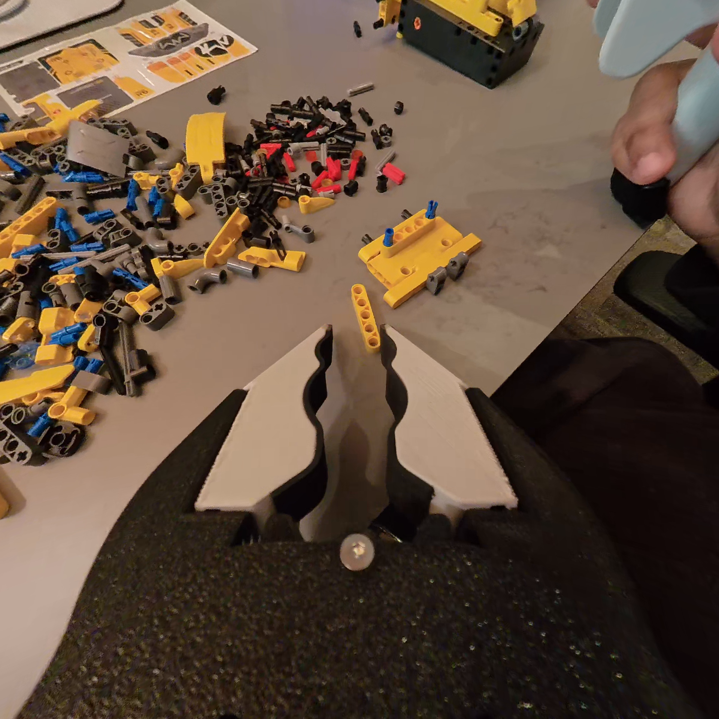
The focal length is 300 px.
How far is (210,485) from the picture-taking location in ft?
0.218

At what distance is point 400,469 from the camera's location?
0.234 ft

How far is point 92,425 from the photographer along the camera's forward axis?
5.61 inches

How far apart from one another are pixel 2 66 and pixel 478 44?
1.306 feet

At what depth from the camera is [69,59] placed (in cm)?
26.2

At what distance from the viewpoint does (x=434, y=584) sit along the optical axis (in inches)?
1.89

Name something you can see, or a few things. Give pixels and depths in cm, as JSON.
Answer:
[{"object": "grey table", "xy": [506, 163], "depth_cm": 21.5}, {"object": "small yellow sub-assembly", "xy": [418, 257], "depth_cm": 17.3}, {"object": "sticker sheet", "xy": [117, 66], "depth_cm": 25.9}]

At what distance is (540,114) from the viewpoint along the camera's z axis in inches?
9.30

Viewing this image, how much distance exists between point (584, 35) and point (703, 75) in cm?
23.3

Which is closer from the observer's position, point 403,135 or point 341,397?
point 341,397

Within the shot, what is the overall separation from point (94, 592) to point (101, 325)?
14.9 cm

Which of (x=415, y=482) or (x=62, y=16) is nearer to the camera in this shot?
(x=415, y=482)

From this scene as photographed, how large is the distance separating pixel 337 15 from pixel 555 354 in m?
0.387

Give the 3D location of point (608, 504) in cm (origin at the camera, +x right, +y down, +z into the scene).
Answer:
(11.6, 6.8, 14.1)

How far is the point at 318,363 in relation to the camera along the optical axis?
10.5cm

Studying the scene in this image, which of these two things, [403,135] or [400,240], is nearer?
[400,240]

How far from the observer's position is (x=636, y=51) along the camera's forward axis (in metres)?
0.126

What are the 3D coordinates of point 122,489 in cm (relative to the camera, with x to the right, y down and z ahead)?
(-10.4, 5.7, 13.2)
